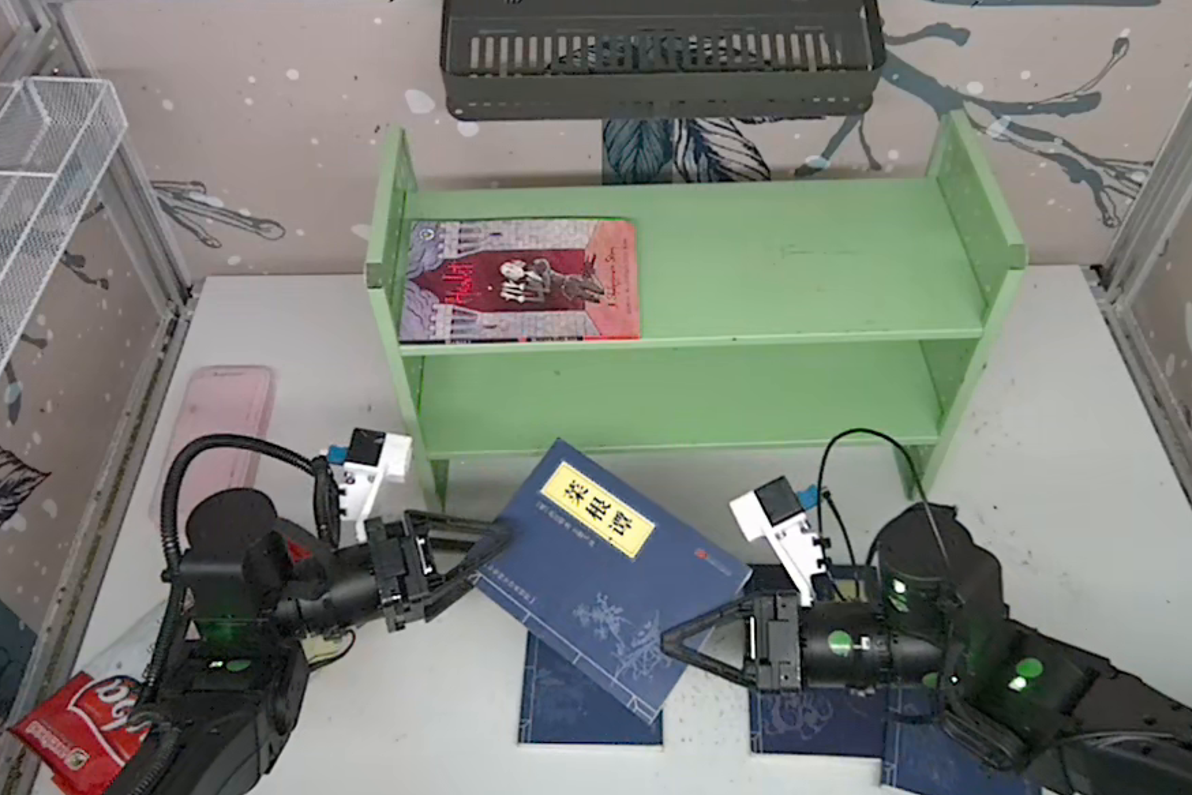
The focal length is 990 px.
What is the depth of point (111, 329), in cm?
114.2
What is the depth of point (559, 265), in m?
0.851
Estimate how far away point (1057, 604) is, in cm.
95.3
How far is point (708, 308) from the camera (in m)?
0.824
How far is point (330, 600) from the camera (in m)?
0.691
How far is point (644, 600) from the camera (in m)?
0.726
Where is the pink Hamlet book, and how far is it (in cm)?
(461, 282), 83.8 cm
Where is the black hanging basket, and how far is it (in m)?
(555, 53), 1.073 m
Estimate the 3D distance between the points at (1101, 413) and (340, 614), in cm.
85.2
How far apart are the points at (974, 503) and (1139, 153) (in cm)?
46.2
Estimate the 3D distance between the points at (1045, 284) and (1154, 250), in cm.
13.0
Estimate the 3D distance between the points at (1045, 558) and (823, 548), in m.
0.417
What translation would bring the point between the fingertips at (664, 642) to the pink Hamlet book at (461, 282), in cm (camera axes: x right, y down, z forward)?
-16.3, -26.9, 12.7
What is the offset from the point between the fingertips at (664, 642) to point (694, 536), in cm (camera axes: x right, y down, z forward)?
2.3, -7.3, 1.6
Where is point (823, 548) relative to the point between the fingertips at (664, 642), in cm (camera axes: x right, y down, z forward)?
11.1, -7.0, -1.2
